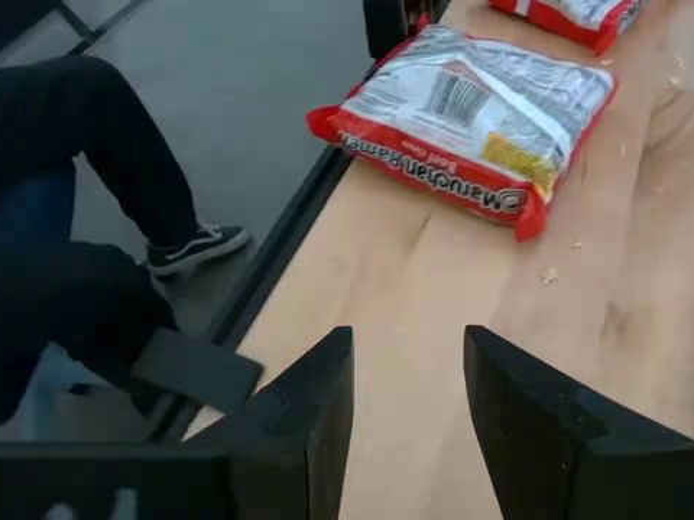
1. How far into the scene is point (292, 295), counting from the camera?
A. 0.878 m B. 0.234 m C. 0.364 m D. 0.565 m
B. 0.234 m
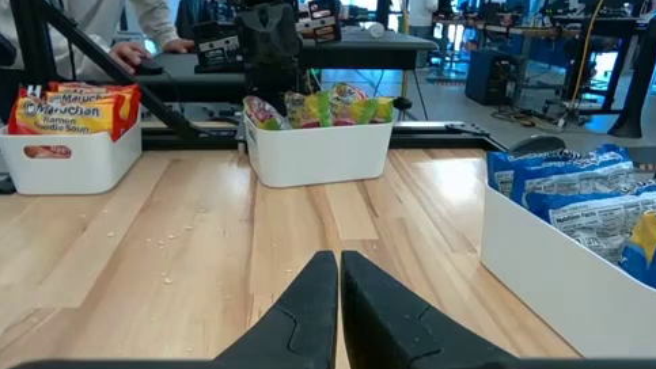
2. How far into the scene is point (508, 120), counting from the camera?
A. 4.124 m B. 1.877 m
A. 4.124 m
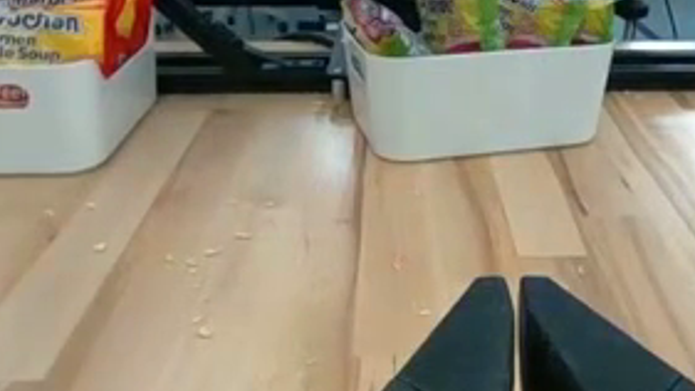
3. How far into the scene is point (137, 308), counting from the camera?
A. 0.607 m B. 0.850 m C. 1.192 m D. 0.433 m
D. 0.433 m
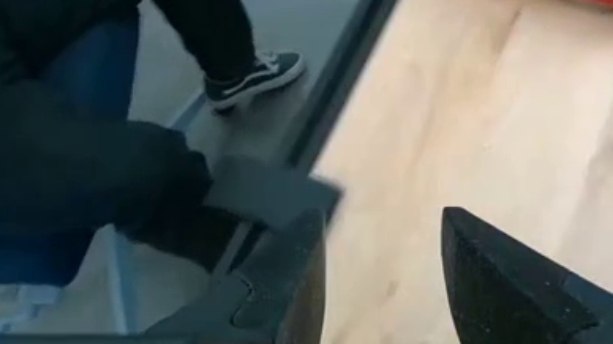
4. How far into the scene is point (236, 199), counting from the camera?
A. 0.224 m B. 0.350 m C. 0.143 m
A. 0.224 m
